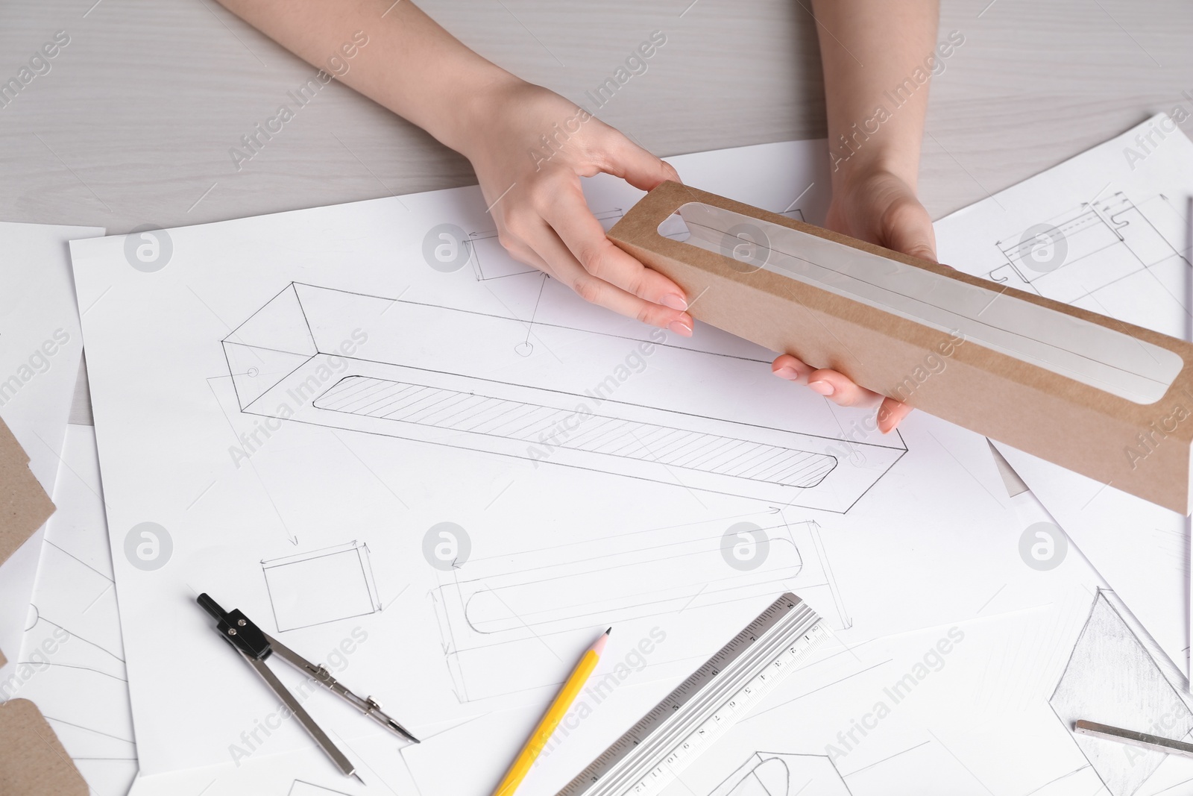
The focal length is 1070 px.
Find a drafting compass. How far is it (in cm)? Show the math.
Pixel: (320, 674)
Edges: (198, 598), (417, 741)
Apparent span = sqrt((417 - 198)^2 + (741 - 598)^2) = 262 px
Actual span ≈ 12.3 cm
Depth = focal length * actual span / apparent span = 1070 * 12.3 / 262 = 50.2 cm
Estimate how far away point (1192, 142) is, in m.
0.675
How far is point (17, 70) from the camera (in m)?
0.671
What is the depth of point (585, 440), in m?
0.566
